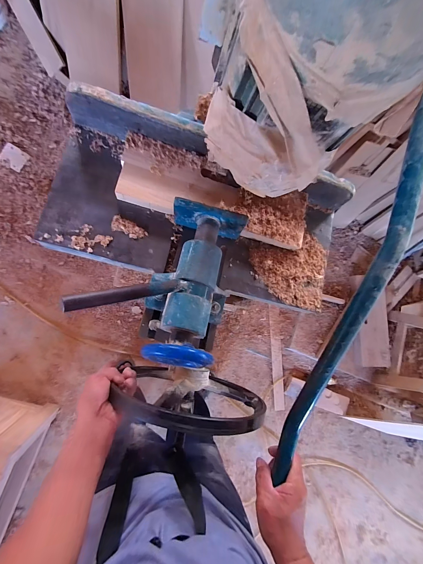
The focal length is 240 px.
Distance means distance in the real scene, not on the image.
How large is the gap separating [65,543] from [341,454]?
163.6 centimetres

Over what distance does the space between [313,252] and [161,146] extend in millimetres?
352

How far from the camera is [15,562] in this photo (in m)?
0.26

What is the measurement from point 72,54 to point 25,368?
138.7 centimetres

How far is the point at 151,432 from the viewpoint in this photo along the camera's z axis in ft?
2.51

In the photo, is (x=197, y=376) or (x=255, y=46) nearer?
(x=255, y=46)

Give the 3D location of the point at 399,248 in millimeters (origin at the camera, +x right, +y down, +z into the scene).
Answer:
(228, -41, 297)

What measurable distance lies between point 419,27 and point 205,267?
27.1 cm

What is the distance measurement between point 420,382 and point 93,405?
169.0cm

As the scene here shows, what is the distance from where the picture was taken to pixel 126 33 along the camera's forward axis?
2.933 feet

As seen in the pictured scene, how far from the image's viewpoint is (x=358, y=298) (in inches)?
12.98

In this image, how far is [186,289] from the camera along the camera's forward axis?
0.33m

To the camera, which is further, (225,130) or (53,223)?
(53,223)

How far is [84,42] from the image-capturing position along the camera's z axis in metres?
0.91

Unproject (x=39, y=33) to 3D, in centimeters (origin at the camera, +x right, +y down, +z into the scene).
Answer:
(-81.9, -118.5, 116.7)

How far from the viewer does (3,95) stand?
1.21 meters

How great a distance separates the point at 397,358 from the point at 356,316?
145.4 centimetres

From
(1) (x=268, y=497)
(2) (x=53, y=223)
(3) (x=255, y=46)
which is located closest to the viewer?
(3) (x=255, y=46)

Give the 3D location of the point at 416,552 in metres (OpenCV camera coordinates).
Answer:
(1.205, 1.592, 1.438)

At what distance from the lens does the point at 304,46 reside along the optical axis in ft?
0.51

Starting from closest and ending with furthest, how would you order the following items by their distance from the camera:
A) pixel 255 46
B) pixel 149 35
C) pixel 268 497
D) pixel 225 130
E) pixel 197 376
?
pixel 255 46 < pixel 225 130 < pixel 268 497 < pixel 197 376 < pixel 149 35

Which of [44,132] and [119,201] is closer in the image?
[119,201]

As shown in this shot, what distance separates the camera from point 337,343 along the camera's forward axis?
345 millimetres
